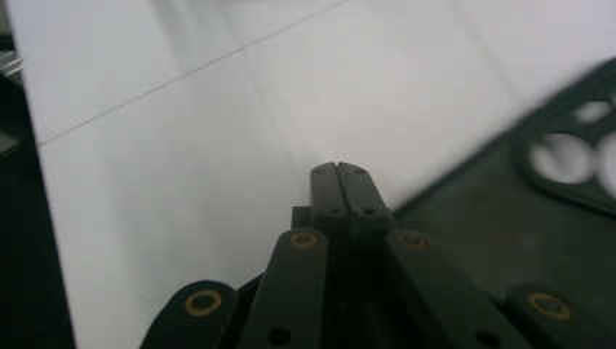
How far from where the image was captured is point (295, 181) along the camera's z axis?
128 mm

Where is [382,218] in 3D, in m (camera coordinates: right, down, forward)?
(0.018, 0.011, 0.076)

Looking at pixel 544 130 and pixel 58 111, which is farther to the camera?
pixel 58 111

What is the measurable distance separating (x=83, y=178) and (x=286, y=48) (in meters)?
0.11

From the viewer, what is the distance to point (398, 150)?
0.12m

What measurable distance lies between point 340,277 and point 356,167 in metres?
0.04

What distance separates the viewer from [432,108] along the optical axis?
12.7 cm

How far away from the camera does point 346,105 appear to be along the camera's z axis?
13.2 centimetres

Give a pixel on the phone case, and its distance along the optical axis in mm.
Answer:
[501, 240], 92 mm

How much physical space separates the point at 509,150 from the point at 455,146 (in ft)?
0.06

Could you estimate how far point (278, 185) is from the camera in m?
0.13

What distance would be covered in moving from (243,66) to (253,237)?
0.08m

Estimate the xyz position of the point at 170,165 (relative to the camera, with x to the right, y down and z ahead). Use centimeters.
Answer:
(-5.9, -0.4, 13.7)

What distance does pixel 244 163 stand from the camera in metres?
0.13

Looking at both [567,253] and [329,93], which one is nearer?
[567,253]

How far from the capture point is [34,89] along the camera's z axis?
0.16 metres

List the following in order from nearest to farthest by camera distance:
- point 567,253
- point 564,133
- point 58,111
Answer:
point 567,253 < point 564,133 < point 58,111

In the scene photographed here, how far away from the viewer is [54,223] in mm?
138
